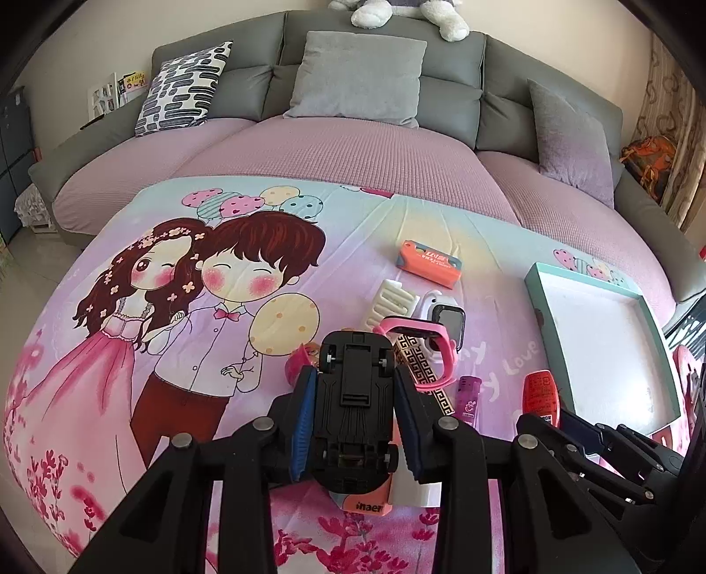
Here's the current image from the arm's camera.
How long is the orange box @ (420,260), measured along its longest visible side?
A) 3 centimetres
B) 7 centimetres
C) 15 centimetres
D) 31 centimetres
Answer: B
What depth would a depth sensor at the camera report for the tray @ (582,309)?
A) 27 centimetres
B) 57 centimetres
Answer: A
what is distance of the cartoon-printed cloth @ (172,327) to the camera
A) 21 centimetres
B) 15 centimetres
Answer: A
